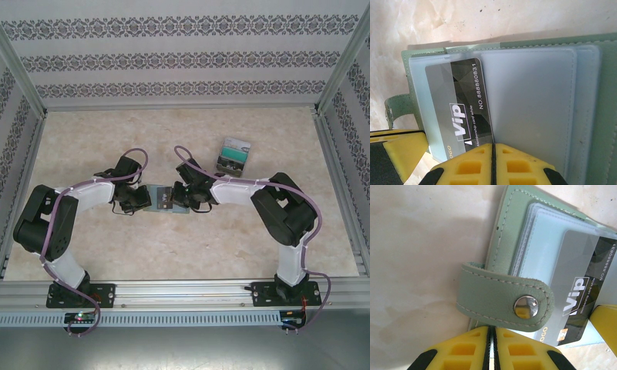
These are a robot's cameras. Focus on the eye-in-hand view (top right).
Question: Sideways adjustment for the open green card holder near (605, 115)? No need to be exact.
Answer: Right: 5 cm

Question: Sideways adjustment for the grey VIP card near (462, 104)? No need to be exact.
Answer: Left: 2 cm

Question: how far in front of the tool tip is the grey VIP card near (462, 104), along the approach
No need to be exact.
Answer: 2 cm

